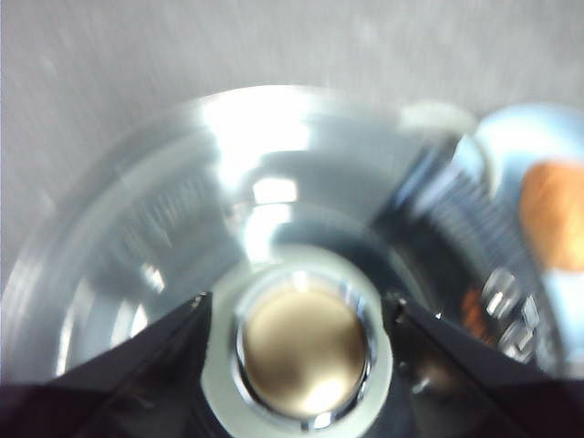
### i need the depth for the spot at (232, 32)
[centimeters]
roughly 39.3 centimeters

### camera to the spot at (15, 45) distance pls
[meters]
roughly 0.373 meters

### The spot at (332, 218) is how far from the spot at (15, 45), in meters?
roughly 0.342 meters

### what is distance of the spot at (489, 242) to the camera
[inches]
roughly 7.9 inches

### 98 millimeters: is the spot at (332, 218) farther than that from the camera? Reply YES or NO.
YES

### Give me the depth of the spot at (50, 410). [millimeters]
roughly 60 millimeters

